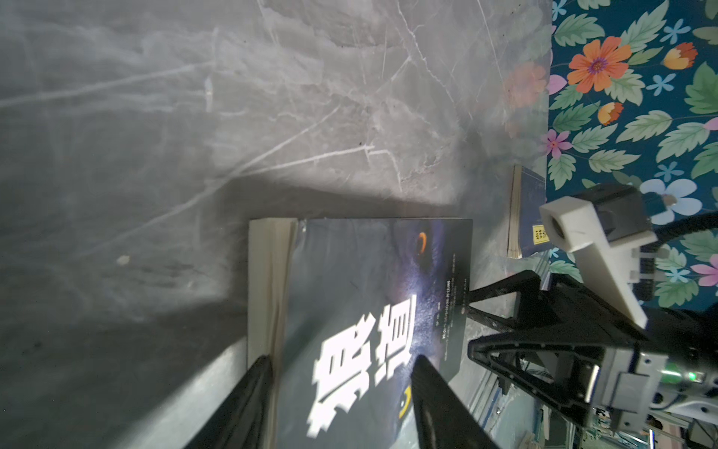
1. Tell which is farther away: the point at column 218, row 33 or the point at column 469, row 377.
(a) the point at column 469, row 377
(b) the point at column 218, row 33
a
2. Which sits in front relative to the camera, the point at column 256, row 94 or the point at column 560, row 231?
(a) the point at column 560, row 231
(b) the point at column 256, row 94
b
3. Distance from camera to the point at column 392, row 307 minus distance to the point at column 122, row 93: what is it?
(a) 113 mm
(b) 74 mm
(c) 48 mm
b
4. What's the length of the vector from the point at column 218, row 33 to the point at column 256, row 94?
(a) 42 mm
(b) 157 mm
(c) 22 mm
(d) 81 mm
c
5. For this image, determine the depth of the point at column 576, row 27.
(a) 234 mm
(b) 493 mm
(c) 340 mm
b
